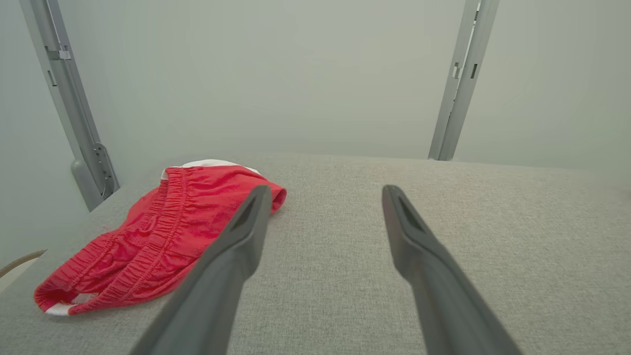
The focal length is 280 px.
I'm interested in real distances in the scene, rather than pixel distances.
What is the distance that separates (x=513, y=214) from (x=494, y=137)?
1.753 feet

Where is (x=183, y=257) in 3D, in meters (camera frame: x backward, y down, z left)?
(-0.244, 0.070, 0.116)

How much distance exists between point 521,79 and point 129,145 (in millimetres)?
1095

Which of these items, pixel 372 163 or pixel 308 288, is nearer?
pixel 308 288

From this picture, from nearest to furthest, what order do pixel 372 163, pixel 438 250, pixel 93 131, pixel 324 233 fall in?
pixel 438 250
pixel 324 233
pixel 372 163
pixel 93 131

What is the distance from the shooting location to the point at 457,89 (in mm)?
726

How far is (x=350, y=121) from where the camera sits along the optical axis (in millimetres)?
771

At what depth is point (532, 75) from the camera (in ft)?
2.294

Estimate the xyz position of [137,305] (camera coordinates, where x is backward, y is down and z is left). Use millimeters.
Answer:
(-226, 107, 148)

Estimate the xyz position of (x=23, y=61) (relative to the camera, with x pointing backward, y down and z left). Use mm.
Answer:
(-539, -240, 599)

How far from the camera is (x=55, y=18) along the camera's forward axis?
634 millimetres

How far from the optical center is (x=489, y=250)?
0.287 meters

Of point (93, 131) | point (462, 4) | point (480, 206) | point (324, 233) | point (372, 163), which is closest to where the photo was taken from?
point (324, 233)

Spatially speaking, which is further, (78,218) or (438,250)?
(78,218)

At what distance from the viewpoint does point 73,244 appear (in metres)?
0.298

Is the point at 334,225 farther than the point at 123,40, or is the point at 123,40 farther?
the point at 123,40

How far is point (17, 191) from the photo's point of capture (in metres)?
0.542

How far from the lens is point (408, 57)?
0.689 meters

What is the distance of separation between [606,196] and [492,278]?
310 millimetres

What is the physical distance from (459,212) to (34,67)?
0.856 m

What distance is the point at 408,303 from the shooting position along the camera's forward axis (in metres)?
0.233

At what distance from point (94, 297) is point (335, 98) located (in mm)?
650

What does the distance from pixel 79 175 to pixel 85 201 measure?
74mm
